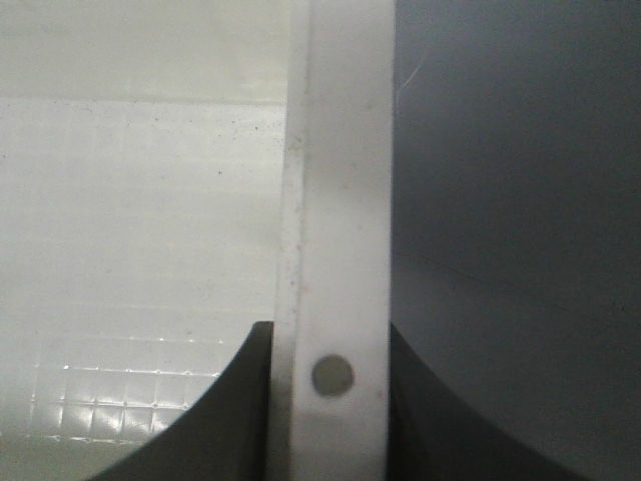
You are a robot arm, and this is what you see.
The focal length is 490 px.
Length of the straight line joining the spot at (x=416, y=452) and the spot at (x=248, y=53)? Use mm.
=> I get 227 millimetres.
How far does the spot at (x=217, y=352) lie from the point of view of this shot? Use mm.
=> That's 311 millimetres.
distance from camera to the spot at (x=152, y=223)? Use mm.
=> Roughly 321 millimetres from the viewpoint.
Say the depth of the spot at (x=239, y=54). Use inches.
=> It's about 10.3 inches away.
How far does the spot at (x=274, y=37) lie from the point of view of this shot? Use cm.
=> I'd say 22.1 centimetres.
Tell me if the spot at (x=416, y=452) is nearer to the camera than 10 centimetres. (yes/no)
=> Yes
